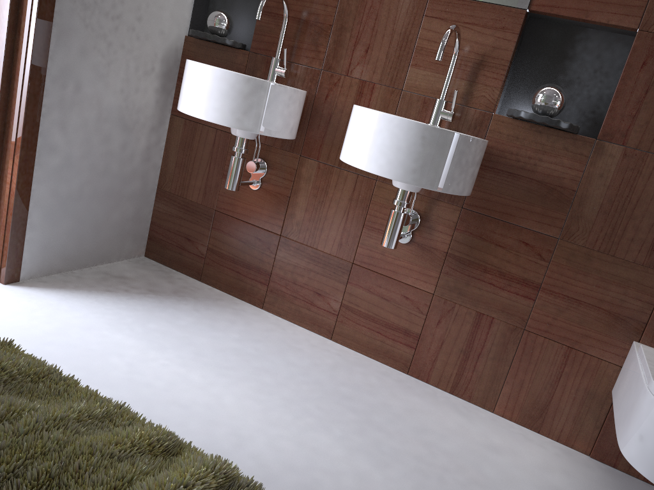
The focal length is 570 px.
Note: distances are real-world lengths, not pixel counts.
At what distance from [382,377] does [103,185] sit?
126cm

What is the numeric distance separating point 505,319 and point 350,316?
1.83 ft

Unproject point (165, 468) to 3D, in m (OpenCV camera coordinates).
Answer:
(-0.16, 0.22, 0.55)

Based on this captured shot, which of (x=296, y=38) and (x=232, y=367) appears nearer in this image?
(x=232, y=367)

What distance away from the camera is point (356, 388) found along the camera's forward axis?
185 cm

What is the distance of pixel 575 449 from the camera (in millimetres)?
1830

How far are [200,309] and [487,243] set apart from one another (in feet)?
3.50

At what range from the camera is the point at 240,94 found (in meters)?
1.75

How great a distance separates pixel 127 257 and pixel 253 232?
59 cm

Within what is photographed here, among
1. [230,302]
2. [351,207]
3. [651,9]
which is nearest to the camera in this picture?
[651,9]

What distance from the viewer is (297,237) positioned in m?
2.16

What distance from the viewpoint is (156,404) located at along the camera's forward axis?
1.49m

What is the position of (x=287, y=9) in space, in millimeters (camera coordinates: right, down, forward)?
(-140, -829, 1990)

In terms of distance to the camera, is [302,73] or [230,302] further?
[230,302]

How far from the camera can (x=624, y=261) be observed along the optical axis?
5.59 ft

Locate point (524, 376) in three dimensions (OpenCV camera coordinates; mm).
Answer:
(651, 433, 1870)

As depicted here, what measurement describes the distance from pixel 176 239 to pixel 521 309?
1415 mm

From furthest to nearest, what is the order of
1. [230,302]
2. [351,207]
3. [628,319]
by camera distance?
[230,302] → [351,207] → [628,319]

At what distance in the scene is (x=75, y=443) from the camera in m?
0.53

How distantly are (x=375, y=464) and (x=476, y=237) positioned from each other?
808 millimetres

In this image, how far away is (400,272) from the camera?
6.59 feet

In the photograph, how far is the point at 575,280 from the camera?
5.80 ft
